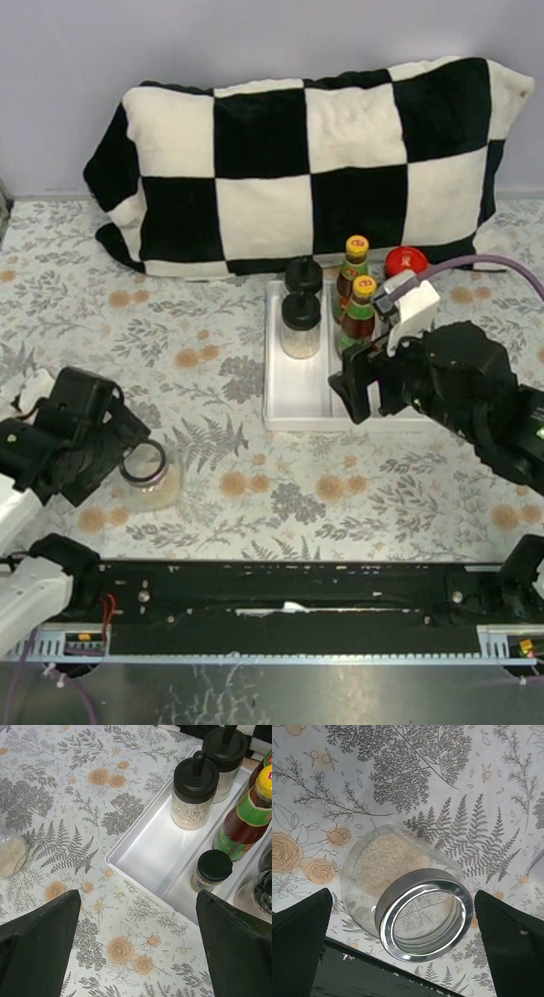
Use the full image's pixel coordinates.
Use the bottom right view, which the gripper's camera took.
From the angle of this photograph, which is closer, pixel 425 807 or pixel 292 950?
pixel 292 950

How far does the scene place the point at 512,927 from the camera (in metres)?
0.098

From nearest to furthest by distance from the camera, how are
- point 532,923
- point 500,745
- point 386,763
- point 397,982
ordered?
1. point 532,923
2. point 386,763
3. point 500,745
4. point 397,982

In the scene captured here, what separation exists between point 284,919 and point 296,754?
149 millimetres

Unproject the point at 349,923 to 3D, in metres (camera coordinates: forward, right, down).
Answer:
(0.269, -0.065, 0.070)

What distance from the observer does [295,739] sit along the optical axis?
18.7cm

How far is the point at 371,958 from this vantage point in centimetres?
30.0

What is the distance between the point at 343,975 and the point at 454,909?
19.7 cm

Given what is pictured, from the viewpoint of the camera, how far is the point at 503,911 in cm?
10.8

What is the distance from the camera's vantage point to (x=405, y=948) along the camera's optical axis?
168 mm

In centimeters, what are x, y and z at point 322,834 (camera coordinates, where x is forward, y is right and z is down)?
(22.1, -7.8, -2.4)

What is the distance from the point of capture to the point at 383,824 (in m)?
0.236

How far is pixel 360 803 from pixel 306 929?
140mm

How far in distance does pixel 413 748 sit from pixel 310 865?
14.3 centimetres

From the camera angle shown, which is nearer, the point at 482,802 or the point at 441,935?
the point at 441,935

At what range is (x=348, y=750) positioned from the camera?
202 millimetres

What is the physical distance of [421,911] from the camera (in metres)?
0.164
